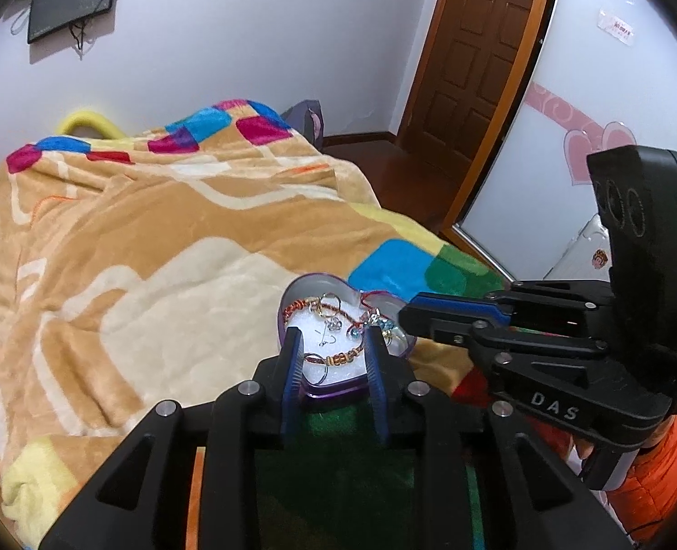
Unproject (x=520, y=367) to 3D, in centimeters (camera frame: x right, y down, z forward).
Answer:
(6.7, 3.5, 8.3)

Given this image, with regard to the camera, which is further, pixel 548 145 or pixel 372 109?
pixel 372 109

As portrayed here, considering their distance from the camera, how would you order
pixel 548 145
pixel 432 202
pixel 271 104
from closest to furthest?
pixel 548 145 < pixel 271 104 < pixel 432 202

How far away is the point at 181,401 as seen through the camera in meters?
0.15

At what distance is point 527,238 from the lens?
958mm

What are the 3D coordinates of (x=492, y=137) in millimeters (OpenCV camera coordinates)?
(605, -534, 876)

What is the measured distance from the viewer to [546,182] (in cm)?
80.2

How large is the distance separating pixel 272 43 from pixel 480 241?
1.40m

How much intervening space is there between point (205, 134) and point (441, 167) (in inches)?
66.52

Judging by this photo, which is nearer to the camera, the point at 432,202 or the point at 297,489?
the point at 297,489

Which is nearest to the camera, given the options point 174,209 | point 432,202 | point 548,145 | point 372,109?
point 174,209

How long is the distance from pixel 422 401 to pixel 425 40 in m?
2.18

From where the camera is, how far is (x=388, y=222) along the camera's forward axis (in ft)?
1.05

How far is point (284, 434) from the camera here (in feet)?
0.22

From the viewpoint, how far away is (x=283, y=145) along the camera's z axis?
0.56m

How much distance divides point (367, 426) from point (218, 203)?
0.828 feet

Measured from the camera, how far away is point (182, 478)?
5.1cm

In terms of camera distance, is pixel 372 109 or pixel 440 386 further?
pixel 372 109

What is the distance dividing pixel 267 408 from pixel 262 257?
193mm

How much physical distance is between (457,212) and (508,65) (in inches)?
40.98

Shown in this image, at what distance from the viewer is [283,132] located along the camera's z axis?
1.914 feet

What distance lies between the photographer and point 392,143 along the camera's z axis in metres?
2.06

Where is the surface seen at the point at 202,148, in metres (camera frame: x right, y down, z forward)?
(-0.305, -0.281, 0.525)
